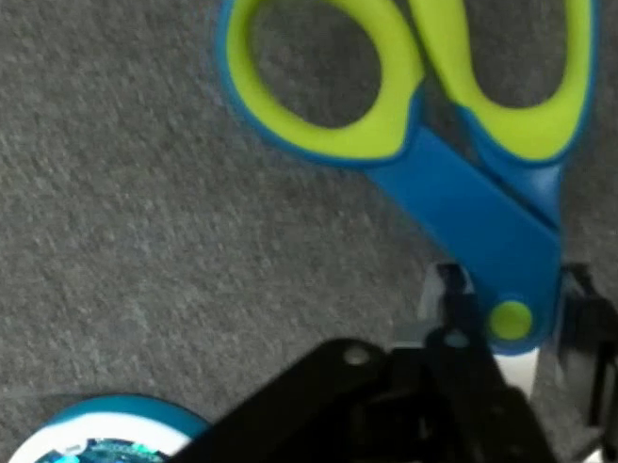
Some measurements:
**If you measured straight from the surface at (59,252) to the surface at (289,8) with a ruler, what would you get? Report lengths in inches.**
About 4.0 inches apart.

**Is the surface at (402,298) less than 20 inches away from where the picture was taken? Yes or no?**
yes

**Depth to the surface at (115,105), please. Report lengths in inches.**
The camera is 8.2 inches from the surface at (115,105).

